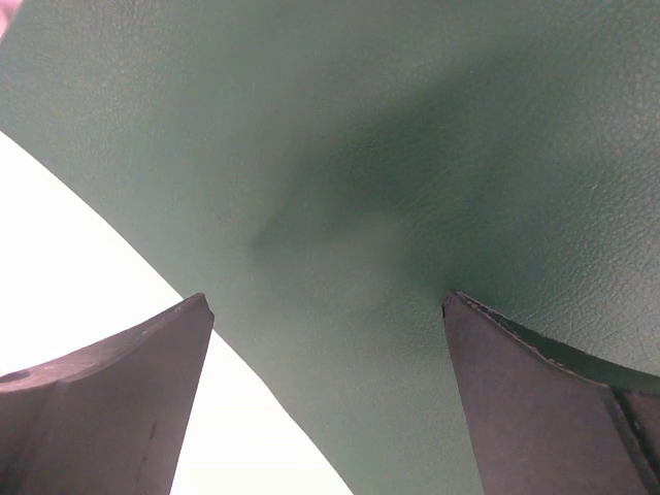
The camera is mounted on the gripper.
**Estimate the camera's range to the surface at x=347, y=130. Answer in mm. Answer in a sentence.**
The surface at x=347, y=130 sits about 147 mm away.

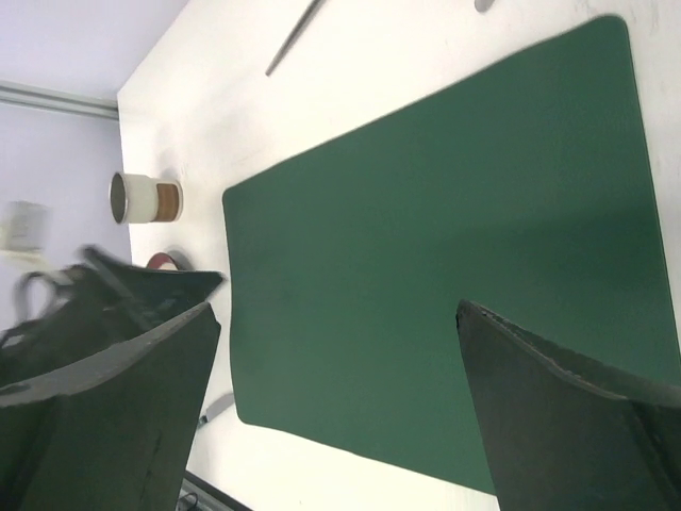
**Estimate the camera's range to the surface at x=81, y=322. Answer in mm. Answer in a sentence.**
The surface at x=81, y=322 sits about 331 mm away.

